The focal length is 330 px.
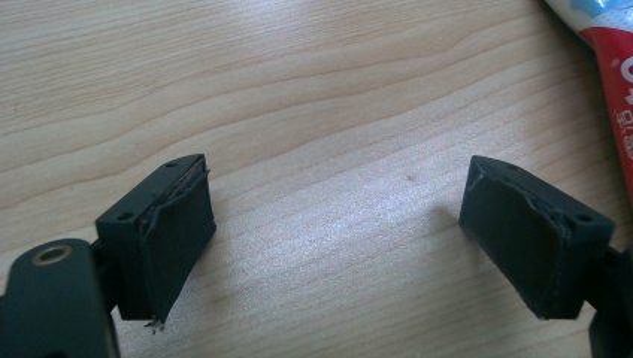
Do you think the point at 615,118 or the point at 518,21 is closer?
the point at 615,118

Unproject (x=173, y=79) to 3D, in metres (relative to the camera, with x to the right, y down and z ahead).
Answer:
(-0.057, -0.040, 0.129)

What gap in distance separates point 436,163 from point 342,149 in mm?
34

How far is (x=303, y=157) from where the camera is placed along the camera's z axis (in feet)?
0.380

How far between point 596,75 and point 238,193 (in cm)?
15.3

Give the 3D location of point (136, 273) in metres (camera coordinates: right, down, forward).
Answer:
(-0.036, 0.019, 0.065)

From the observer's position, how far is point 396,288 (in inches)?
3.90

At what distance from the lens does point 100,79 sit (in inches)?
5.04

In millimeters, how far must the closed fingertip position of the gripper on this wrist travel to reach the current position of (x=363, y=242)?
20

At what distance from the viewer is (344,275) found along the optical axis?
100 millimetres

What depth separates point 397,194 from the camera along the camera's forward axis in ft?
0.364

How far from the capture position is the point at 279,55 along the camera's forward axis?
5.29 inches

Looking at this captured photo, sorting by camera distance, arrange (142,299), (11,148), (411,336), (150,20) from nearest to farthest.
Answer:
1. (142,299)
2. (411,336)
3. (11,148)
4. (150,20)

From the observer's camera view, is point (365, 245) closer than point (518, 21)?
Yes

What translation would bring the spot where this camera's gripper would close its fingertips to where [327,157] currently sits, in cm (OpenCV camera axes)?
(-0.6, -1.0, 0.5)

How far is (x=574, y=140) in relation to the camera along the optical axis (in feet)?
0.398

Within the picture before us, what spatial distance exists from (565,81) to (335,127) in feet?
0.323

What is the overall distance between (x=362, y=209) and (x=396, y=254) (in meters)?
0.018

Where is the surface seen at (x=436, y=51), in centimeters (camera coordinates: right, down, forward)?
(5.1, -5.4, 13.7)

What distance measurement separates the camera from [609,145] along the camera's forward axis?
12.1 cm

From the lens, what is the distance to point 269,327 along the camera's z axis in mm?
94

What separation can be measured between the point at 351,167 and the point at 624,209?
0.311 ft

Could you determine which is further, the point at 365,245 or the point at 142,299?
the point at 365,245

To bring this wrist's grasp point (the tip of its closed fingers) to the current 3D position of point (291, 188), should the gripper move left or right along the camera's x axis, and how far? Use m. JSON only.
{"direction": "left", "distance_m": 0.018}

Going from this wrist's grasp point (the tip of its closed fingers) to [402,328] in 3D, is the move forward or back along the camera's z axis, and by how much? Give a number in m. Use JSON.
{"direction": "back", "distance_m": 0.017}

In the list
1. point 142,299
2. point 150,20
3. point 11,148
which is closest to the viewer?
point 142,299
